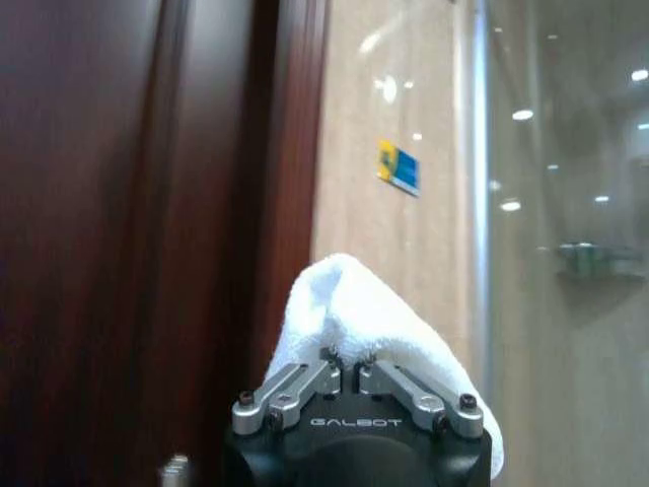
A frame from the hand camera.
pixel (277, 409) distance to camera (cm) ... 13
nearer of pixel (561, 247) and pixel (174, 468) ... pixel (174, 468)
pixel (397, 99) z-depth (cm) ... 68
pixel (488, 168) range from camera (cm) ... 82
